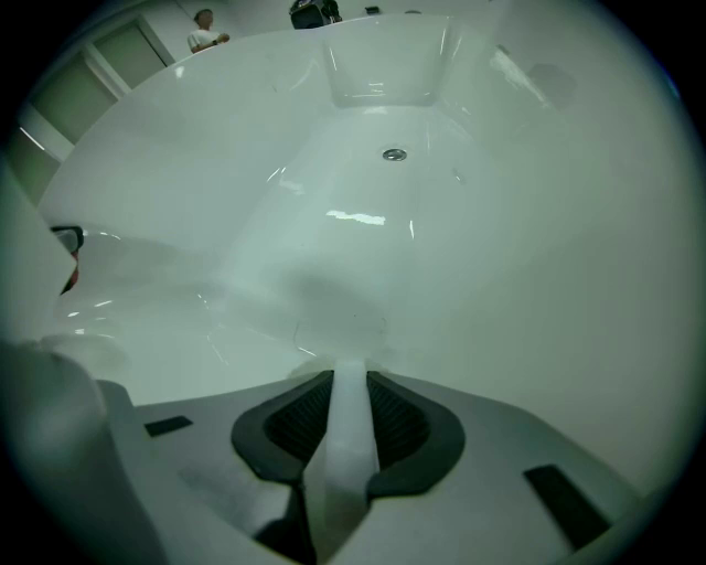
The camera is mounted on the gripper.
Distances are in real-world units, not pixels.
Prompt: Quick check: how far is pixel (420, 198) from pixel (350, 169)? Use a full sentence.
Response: distance from pixel (420, 198) to pixel (350, 169) is roughly 8.3 in

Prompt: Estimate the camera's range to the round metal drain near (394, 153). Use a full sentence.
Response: The scene depth at the round metal drain near (394, 153) is 15.1 in.

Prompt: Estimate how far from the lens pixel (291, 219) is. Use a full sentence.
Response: The distance from the camera to pixel (291, 219) is 14.7 in.

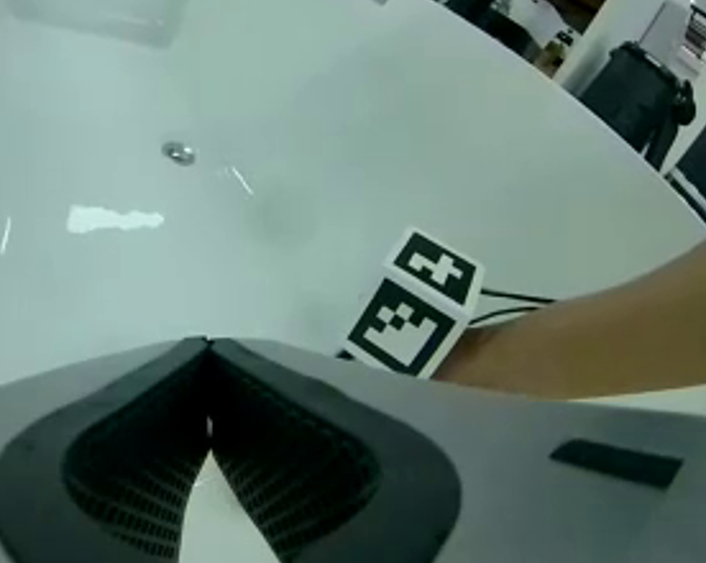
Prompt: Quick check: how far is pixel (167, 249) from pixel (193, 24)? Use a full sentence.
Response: distance from pixel (167, 249) to pixel (193, 24) is roughly 28.6 in

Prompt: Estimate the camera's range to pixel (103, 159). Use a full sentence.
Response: The scene depth at pixel (103, 159) is 20.1 in.

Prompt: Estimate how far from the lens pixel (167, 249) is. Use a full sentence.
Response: The distance from the camera to pixel (167, 249) is 20.2 in.

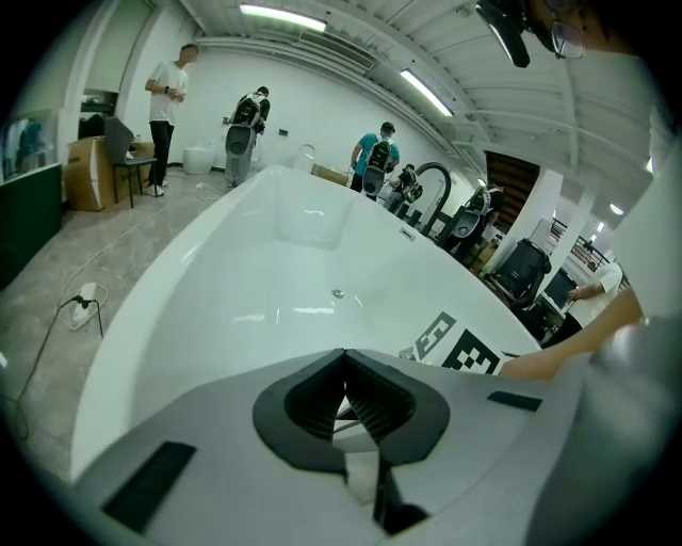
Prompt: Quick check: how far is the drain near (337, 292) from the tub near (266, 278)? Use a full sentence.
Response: distance from the drain near (337, 292) to the tub near (266, 278) is roughly 14.4 in

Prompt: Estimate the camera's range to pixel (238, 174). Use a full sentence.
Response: The scene depth at pixel (238, 174) is 72.0 in.

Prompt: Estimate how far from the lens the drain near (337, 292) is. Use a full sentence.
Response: The distance from the camera to the drain near (337, 292) is 34.0 in.

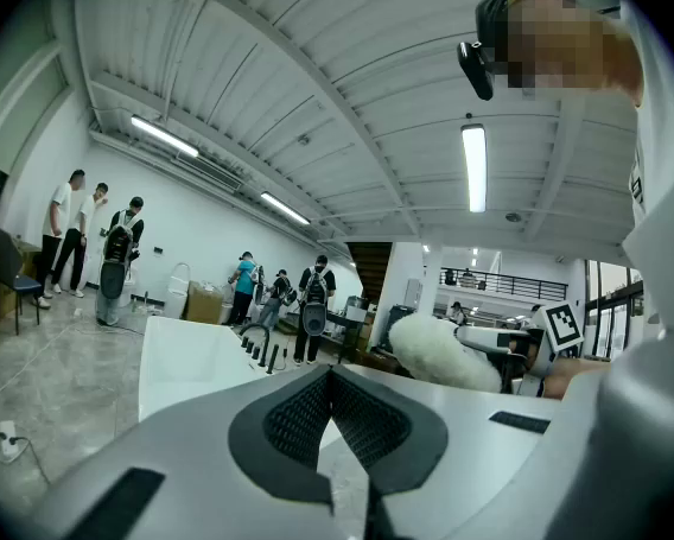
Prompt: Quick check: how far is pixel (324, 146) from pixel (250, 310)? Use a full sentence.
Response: distance from pixel (324, 146) to pixel (250, 310) is roughly 148.3 in

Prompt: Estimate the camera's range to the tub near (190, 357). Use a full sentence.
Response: The scene depth at the tub near (190, 357) is 44.6 in.

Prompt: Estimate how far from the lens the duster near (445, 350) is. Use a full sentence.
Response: The distance from the camera to the duster near (445, 350) is 7.3 in.

